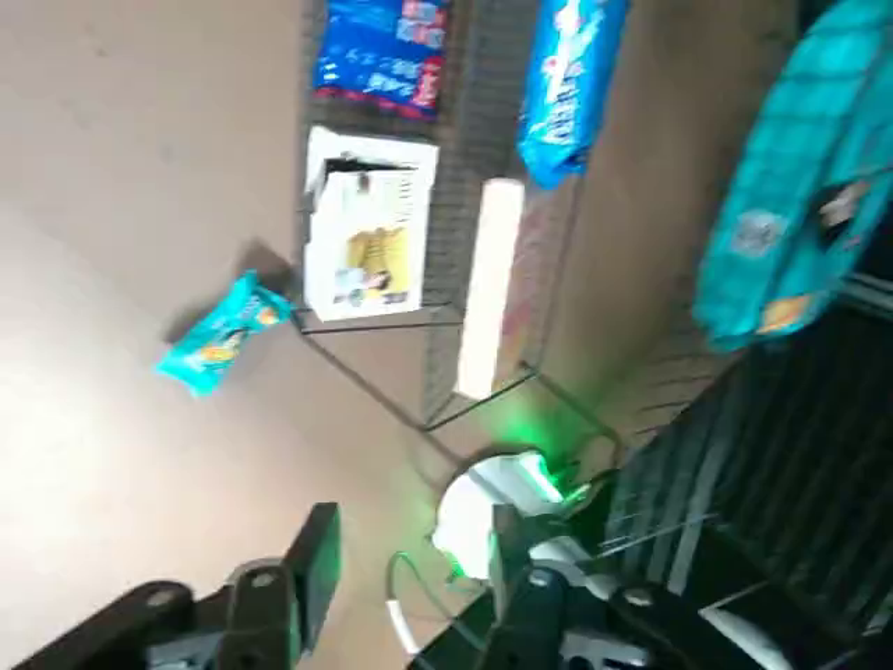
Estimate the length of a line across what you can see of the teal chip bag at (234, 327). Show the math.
Physical size ≈ 11.0 cm
Edge pixels: (182, 382), (269, 291)
Size in pixels = √((269 - 182)² + (382 - 291)²) = 126 px
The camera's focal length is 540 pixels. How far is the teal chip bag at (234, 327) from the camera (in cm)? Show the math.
Depth = focal length × physical size / size in pixels = 540 × 11.0 / 126 = 47.1 cm
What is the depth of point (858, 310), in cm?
84.2
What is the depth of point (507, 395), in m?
0.702
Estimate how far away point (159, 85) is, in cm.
40.4
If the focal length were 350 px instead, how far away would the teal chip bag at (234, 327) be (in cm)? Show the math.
Depth = focal length × physical size / size in pixels = 350 × 11.0 / 126 = 30.6 cm
